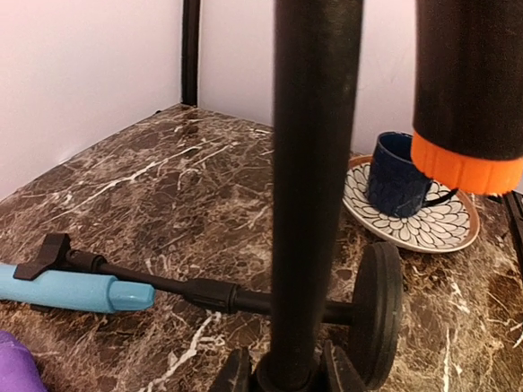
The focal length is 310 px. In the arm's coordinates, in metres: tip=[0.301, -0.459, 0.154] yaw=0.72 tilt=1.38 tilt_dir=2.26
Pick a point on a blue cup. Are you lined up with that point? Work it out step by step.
Blue cup: at (397, 189)
Spot straight below the gripper: (286, 361)
Error right in the picture ≈ 0.153 m
Error up in the picture ≈ 0.254 m
Picture right, in the arm's axes = (cos(yaw), sin(yaw)) = (cos(0.72), sin(0.72)) = (0.752, 0.659)
Picture up, in the arm's axes = (-sin(yaw), cos(yaw)) = (-0.659, 0.752)
Move = error right · picture right + error up · picture up = 0.153 · (0.752, 0.659) + 0.254 · (-0.659, 0.752) = (-0.052, 0.292) m
Target = tip + move = (0.301, -0.459) + (-0.052, 0.292) = (0.249, -0.167) m
Distance to move = √((-0.052)² + 0.292²) = 0.297 m
Lined up (within 0.02 m)? 0.297 ≥ 0.02, so no
